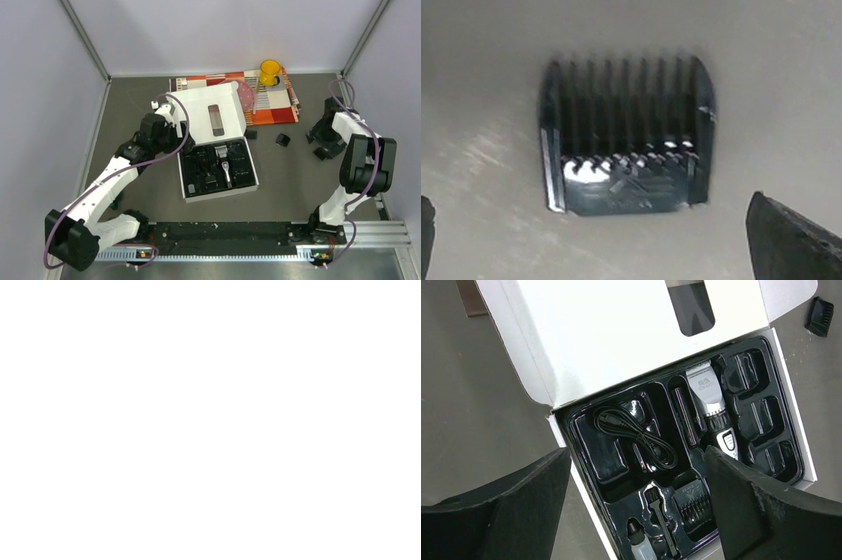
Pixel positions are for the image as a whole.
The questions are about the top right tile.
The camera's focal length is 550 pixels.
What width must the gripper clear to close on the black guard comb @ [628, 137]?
~49 mm

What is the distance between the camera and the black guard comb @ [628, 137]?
~154 mm

